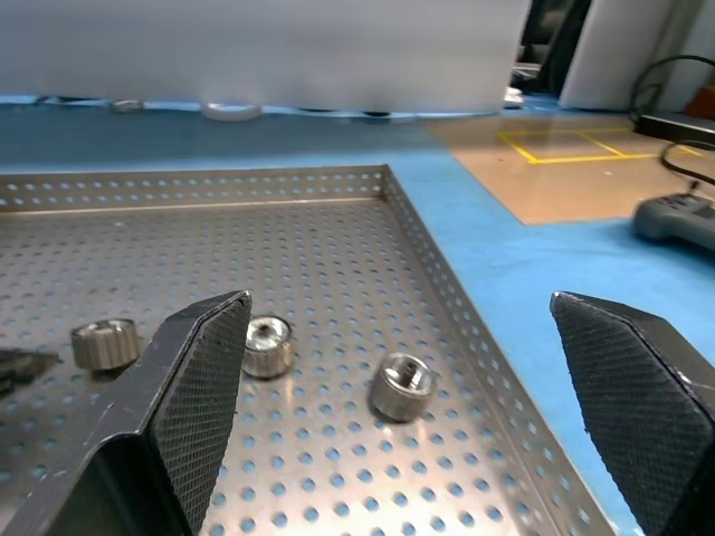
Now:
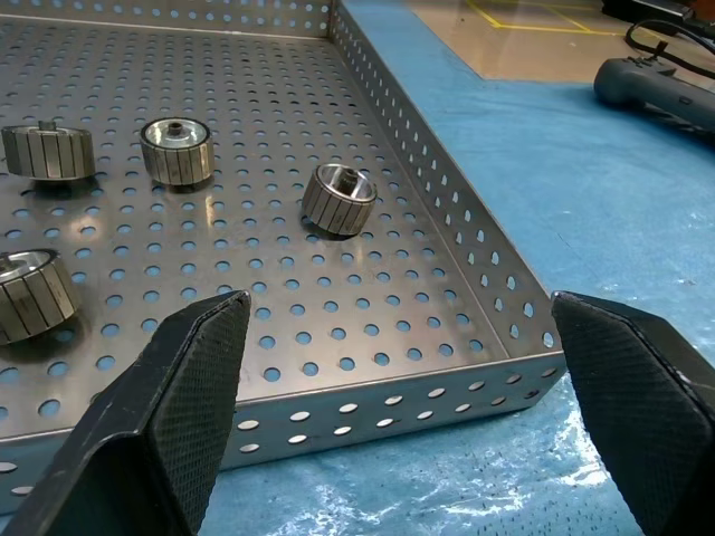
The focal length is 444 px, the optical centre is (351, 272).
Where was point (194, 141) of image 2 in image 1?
[279, 340]
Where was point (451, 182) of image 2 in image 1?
[501, 369]
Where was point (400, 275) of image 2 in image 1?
[461, 460]
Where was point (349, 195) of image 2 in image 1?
[410, 388]
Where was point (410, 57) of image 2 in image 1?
[455, 208]
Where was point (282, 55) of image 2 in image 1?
[343, 220]
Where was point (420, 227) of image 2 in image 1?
[476, 404]
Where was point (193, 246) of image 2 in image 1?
[280, 437]
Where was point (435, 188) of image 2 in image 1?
[486, 367]
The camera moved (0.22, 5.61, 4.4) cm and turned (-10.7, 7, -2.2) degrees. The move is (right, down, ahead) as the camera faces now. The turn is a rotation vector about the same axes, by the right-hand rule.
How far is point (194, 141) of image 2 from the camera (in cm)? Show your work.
In image 1: (279, 340)
Lens distortion: small
With the camera's turn undone = (279, 340) rotated by (10.7, -7, 2.2) degrees = (222, 253)
Disparity in y = 253 - 141 = 112 px
Pixels from centre = 253 - 272 = -19 px
Depth = (focal length × move down - pixels from centre × move ahead) / disparity = (444 × 5.61 - (-19) × 4.4) / 112 = (2490.84 - (-83.6)) / 112 = 2574.44 / 112 = 23.0 cm
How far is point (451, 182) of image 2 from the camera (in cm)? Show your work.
In image 1: (501, 369)
Lens distortion: small
With the camera's turn undone = (501, 369) rotated by (10.7, -7, 2.2) degrees = (438, 287)
Disparity in y = 287 - 182 = 105 px
Pixels from centre = 287 - 272 = 15 px
Depth = (focal length × move down - pixels from centre × move ahead) / disparity = (444 × 5.61 - 15 × 4.4) / 105 = (2490.84 - 66) / 105 = 2424.84 / 105 = 23.1 cm
